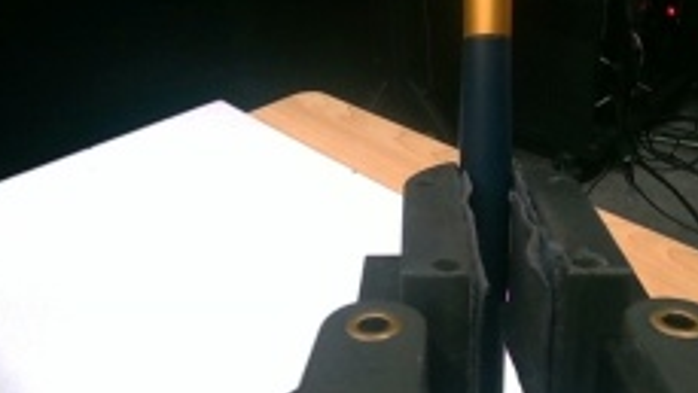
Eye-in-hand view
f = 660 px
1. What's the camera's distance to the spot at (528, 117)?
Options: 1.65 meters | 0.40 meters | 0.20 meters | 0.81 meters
1.65 meters
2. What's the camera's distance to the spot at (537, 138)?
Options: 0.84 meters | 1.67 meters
1.67 meters
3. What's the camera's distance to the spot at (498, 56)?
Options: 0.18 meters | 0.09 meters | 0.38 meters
0.09 meters
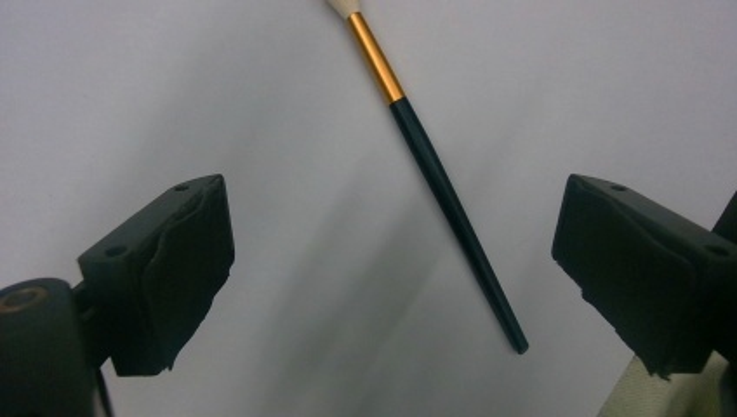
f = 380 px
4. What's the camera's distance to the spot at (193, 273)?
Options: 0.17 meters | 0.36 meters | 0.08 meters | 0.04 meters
0.08 meters
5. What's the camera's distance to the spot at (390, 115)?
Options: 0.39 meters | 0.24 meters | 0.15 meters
0.15 meters
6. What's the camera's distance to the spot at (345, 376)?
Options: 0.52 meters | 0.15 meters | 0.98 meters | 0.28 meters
0.15 meters
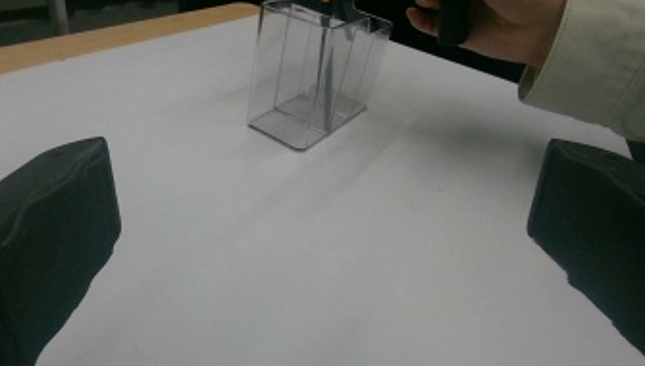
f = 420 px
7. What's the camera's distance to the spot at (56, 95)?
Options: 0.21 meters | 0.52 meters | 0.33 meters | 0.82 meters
0.33 meters
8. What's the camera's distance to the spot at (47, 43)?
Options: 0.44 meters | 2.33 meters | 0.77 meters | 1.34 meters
0.44 meters
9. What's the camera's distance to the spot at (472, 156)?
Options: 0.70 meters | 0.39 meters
0.39 meters
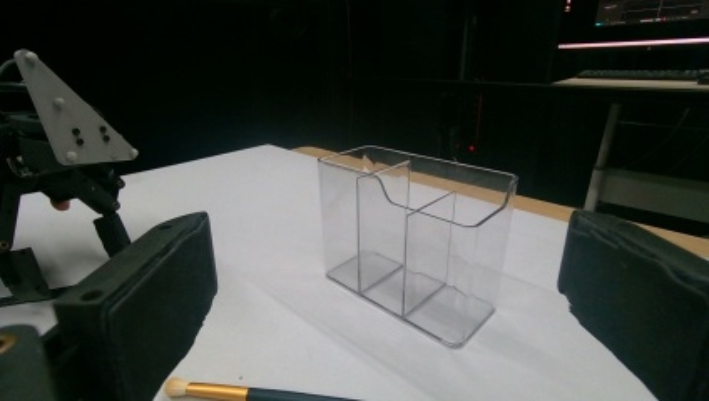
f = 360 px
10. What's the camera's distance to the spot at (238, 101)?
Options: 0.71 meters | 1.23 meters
1.23 meters
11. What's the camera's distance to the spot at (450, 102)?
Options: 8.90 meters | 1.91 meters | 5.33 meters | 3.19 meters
1.91 meters
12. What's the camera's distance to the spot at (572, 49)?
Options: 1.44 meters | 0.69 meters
1.44 meters
